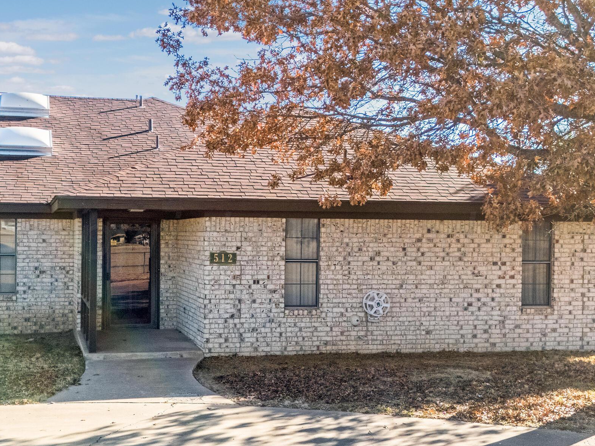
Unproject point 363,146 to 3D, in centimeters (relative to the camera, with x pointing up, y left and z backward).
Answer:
(105, -90, -1032)

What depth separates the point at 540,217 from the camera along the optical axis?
1215 centimetres

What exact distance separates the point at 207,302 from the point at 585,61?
21.6 ft

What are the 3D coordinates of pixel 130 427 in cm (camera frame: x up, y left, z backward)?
(-218, 178, -778)

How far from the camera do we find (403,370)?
1135 centimetres

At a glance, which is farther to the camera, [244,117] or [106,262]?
[106,262]

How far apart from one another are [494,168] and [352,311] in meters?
3.82

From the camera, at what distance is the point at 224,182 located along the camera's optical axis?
12.4 metres

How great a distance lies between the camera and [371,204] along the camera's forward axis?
12.3 m

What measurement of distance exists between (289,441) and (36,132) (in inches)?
441

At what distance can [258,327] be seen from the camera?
40.4ft

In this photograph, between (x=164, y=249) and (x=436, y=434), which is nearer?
(x=436, y=434)

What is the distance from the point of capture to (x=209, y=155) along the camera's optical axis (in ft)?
42.0

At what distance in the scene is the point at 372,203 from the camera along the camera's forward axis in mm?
12297

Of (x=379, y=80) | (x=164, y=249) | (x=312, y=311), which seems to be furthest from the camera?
(x=164, y=249)

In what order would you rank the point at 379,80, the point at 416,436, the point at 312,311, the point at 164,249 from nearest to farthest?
the point at 416,436 < the point at 379,80 < the point at 312,311 < the point at 164,249

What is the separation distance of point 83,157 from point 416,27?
9.55 m

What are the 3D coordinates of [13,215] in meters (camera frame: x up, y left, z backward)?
(0.15, 5.59, -14.35)

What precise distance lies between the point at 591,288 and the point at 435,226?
3335 millimetres

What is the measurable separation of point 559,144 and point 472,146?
112 centimetres

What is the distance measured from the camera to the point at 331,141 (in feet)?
33.9

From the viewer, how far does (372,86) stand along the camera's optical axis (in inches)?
371

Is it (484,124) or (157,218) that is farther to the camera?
(157,218)
